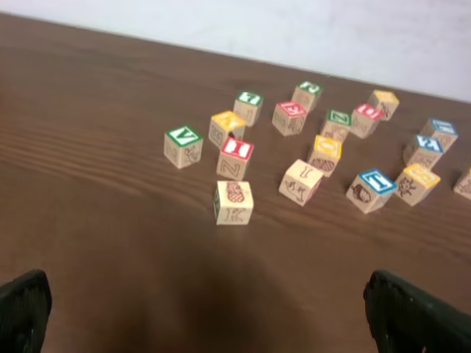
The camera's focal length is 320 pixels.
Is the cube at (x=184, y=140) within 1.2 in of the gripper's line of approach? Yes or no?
no
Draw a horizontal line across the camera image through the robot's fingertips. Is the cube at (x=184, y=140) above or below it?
The cube at (x=184, y=140) appears above the robot's fingertips in the camera image.
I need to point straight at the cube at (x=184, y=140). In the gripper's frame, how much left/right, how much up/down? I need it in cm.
Move 2.1 cm left and 4.3 cm down.
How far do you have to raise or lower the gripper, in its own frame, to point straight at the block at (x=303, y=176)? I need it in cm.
The gripper should go 6.8 cm down.
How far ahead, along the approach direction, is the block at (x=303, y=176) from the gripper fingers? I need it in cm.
21.3 cm along the approach axis.
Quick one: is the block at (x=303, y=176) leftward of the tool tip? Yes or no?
no
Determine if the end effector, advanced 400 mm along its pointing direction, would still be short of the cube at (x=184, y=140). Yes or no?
no
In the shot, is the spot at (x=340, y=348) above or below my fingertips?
In the shot, the spot at (x=340, y=348) is below the fingertips.
